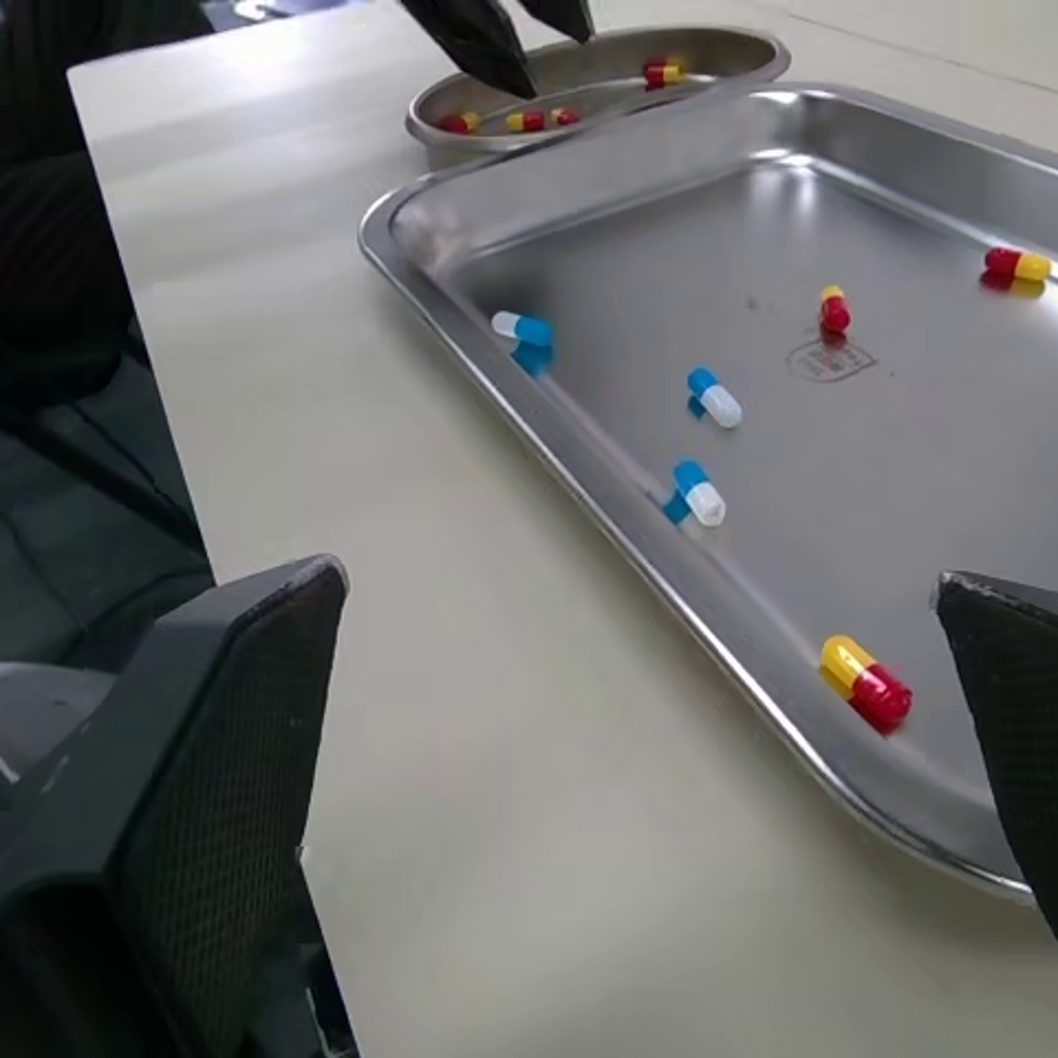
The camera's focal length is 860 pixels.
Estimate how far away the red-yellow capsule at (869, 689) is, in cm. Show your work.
Physical size ≈ 2.0 cm
Endpoints: (824, 644), (902, 722)
Size in the image = √((902 − 824)² + (722 − 644)²) = 110 px
Distance = focal length × physical size ÷ size in the image = 860 × 2.0 ÷ 110 = 15.6 cm
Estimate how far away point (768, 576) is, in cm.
19.1
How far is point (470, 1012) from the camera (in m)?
0.135
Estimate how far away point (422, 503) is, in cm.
22.4
